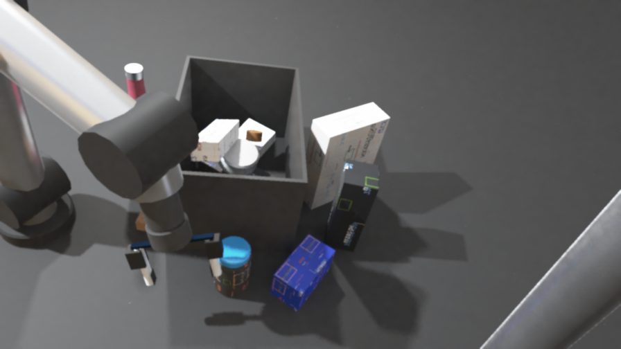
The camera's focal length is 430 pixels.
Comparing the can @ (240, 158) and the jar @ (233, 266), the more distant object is the can.
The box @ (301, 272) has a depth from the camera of 81.5 centimeters.
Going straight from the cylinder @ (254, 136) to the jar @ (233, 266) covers 30.8 centimeters.
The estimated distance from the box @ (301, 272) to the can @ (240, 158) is 27.1 centimeters.
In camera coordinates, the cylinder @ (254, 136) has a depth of 94.2 centimeters.
